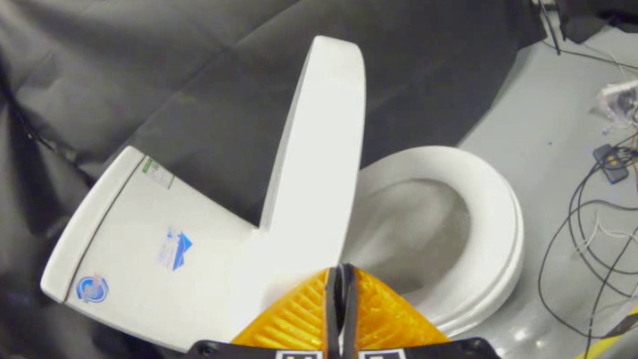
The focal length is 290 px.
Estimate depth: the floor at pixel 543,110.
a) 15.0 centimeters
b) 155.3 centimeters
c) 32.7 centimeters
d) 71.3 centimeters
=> d)
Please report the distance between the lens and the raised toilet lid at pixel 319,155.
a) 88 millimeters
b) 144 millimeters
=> b)
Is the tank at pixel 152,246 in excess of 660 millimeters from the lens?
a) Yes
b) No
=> b)
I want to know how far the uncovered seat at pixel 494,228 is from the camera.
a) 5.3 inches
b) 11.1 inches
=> b)
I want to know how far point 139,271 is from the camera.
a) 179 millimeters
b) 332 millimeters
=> b)
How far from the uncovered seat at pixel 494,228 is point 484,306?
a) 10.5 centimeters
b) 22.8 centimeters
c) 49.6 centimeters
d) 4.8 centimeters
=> a)
